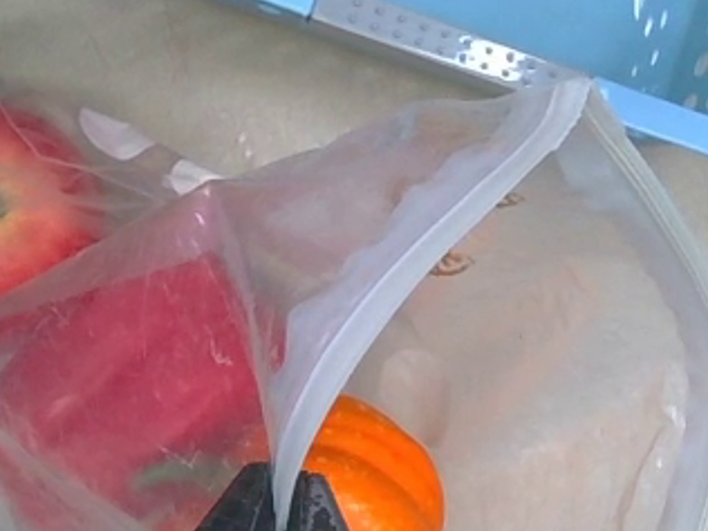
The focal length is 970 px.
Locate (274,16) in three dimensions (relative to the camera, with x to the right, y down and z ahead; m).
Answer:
(-0.028, -0.086, 0.343)

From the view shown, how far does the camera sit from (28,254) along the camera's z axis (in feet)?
0.84

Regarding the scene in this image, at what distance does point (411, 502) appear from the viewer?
23.9 centimetres

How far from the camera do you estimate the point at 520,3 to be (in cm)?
35.2

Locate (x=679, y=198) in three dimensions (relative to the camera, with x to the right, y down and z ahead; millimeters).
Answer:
(122, -25, 367)

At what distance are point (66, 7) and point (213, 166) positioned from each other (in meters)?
0.07

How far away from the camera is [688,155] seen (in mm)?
366

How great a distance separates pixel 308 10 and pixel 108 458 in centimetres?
13.0

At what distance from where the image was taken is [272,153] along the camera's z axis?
0.34 m

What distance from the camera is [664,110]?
10.84 inches

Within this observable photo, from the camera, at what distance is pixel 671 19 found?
1.176ft

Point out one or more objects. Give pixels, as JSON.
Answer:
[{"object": "zip-top bag", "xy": [538, 366]}]

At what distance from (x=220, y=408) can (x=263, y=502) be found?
0.423 feet

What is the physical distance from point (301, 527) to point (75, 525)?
0.18 m

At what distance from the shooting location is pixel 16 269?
10.07 inches

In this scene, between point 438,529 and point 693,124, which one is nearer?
point 438,529
